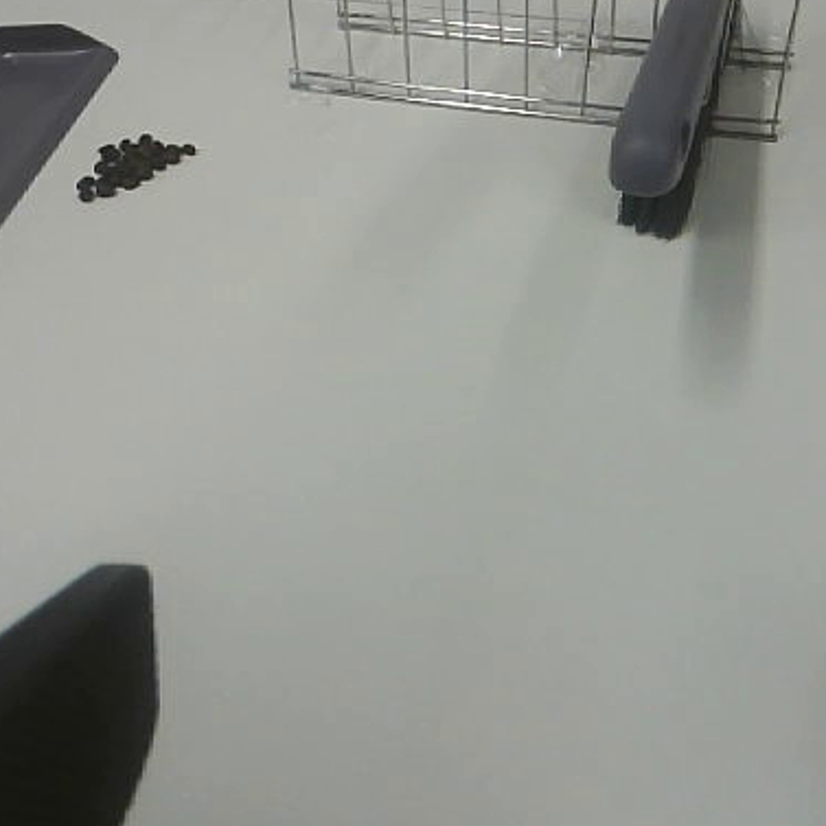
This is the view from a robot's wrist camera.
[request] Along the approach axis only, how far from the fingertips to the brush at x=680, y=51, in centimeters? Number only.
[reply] 40.7
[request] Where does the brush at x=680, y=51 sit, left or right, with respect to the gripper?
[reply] right
